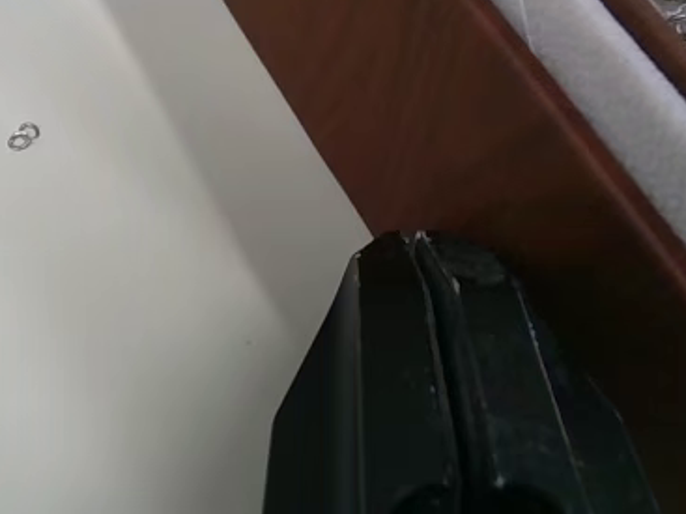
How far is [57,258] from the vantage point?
4.27 inches

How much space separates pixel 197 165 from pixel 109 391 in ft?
0.124

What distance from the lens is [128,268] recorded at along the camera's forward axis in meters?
0.110

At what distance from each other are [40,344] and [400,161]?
0.056 metres

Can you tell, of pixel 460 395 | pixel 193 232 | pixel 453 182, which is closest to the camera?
pixel 460 395

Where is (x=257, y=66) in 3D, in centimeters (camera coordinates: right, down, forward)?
(-1.5, -3.4, 12.8)

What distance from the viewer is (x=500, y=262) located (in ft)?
0.262

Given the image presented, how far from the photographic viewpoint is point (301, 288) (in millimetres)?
113

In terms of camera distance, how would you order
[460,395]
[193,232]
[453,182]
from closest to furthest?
[460,395], [453,182], [193,232]

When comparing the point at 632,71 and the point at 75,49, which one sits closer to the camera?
the point at 632,71

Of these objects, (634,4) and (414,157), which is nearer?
(634,4)

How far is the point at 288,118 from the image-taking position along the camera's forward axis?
125 millimetres

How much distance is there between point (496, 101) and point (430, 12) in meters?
0.013

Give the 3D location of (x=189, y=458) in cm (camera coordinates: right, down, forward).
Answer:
(-2.0, 2.7, 10.0)

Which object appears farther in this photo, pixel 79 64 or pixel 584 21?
pixel 79 64

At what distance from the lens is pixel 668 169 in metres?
0.068

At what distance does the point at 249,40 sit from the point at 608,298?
83mm

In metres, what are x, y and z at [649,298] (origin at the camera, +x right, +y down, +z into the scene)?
(0.029, 0.004, 0.070)

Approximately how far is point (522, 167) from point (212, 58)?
0.230ft

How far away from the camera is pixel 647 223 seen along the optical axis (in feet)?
0.226

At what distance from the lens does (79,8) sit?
0.127 metres

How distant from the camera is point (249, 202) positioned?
0.117m
